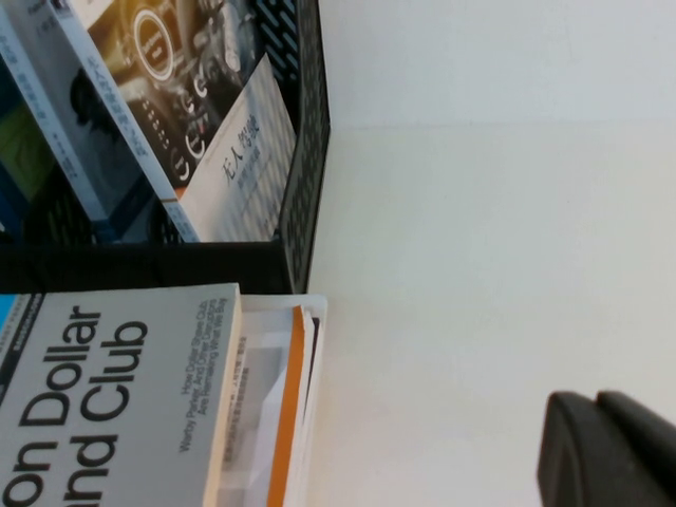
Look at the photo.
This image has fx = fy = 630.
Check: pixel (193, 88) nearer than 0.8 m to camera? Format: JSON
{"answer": true}
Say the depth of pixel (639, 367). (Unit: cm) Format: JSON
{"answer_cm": 41.2}
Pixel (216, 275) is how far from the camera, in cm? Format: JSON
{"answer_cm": 40.5}
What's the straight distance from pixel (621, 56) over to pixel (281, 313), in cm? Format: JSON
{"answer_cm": 40.4}
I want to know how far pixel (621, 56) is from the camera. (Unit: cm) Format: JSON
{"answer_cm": 56.1}
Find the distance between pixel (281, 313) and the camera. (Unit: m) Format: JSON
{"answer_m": 0.362}
